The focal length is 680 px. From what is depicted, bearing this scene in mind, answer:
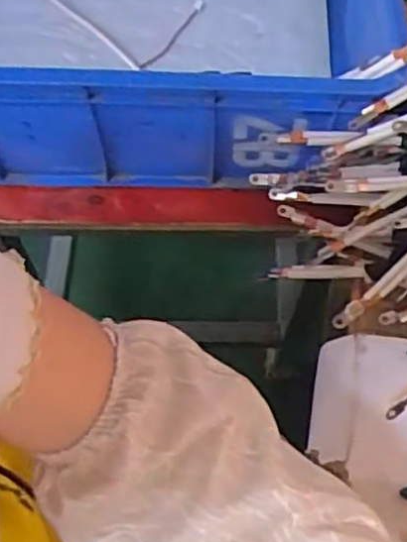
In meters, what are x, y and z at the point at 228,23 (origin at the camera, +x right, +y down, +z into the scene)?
(0.032, -0.319, 0.846)

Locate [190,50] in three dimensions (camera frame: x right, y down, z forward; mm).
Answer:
(-18, -281, 843)

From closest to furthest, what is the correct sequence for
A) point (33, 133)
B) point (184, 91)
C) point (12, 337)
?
point (12, 337)
point (184, 91)
point (33, 133)

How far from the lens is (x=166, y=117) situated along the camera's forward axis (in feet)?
2.16

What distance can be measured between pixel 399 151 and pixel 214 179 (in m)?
0.21

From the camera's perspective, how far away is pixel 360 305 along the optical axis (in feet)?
2.02

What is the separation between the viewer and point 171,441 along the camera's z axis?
34.4 cm

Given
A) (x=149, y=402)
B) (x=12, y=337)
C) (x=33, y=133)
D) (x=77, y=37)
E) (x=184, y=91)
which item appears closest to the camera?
(x=12, y=337)

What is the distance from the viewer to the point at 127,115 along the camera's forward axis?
2.156ft

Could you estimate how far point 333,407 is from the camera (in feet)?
2.01

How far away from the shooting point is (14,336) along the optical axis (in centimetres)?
29.8

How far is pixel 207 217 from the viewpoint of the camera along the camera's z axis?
0.76 m

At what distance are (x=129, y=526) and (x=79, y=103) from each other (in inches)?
16.11

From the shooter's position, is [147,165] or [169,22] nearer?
[147,165]

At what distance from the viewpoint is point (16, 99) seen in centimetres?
63.8

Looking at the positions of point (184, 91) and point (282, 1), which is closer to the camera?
point (184, 91)

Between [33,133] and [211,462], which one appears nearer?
[211,462]

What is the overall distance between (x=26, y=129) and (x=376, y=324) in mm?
397

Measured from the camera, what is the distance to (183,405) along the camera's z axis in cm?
35.5

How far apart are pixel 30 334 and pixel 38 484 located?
0.299 ft

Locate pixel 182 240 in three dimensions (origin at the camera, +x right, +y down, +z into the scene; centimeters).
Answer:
(-3.8, -5.7, 124.6)

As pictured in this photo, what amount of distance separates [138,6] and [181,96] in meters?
0.30

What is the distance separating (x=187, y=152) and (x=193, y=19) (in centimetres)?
22.1
